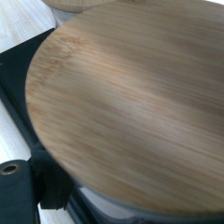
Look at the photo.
From where this photo was taken, how far away is the spot at pixel column 88, row 211? I need it in centimetres. Round it. Answer in JSON. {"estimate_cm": 13}
Give me the depth of the spot at pixel column 7, row 146. I need it in centimetres. Round it. Answer in JSON. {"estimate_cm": 18}
Depth check: is the spot at pixel column 26, row 24 in front of the spot at pixel column 21, row 144 from the camera's point of view? Answer in JSON. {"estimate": false}
Guess how far the spot at pixel column 35, row 27 is from the lens. I need it in centimetres. Round it. Answer in JSON. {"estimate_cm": 26}
